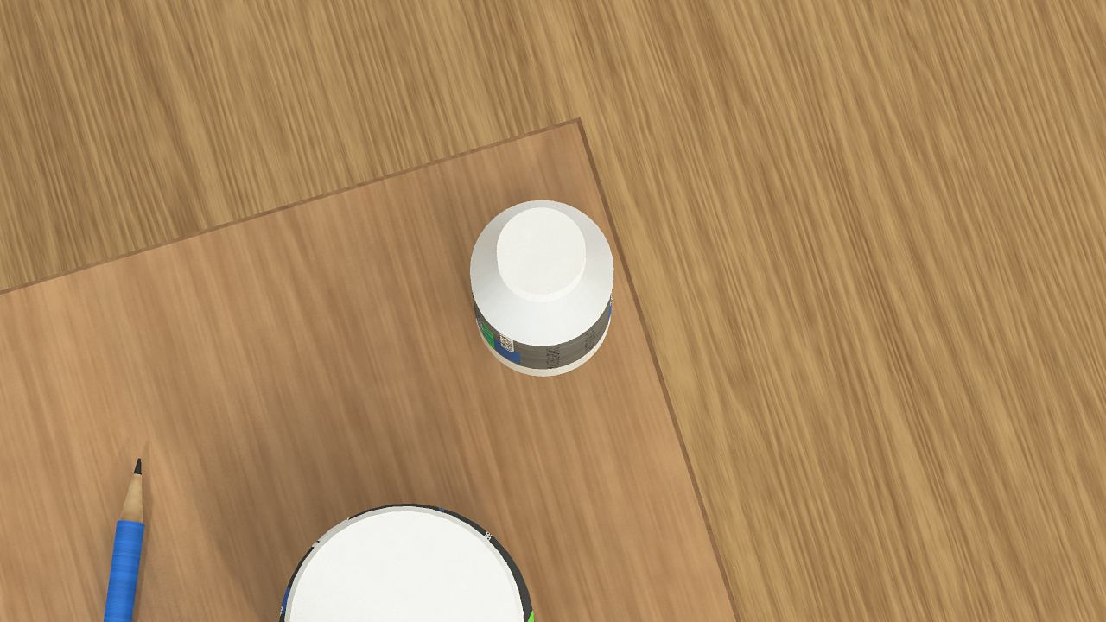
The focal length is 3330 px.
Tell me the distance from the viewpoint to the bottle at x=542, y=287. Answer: I'd estimate 3.7 feet.
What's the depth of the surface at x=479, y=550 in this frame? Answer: Depth: 3.6 feet.
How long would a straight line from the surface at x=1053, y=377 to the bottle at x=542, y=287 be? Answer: 3.2 feet or so.
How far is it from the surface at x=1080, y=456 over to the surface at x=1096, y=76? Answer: Close to 0.8 feet.
